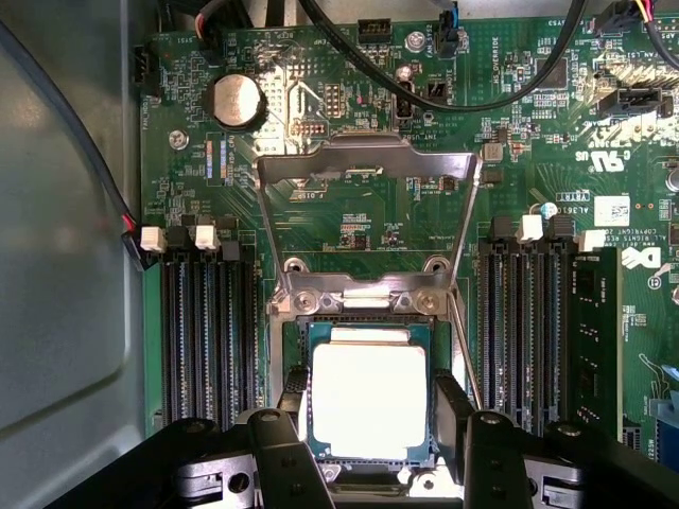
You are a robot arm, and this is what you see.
the spot at <56, 353> distance from viewpoint = 12.5 centimeters
real distance the spot at <83, 337> to the spot at <74, 294> = 1.5 centimeters
the spot at <74, 294> camera depth = 13.3 centimeters
farther item, the spot at <345, 59> vs the spot at <83, 337> = the spot at <345, 59>
measured depth of the spot at <576, 243> = 14.7 centimeters
the spot at <648, 130> range from camera = 15.8 centimeters
the spot at <91, 83> distance to camera = 14.2 centimeters
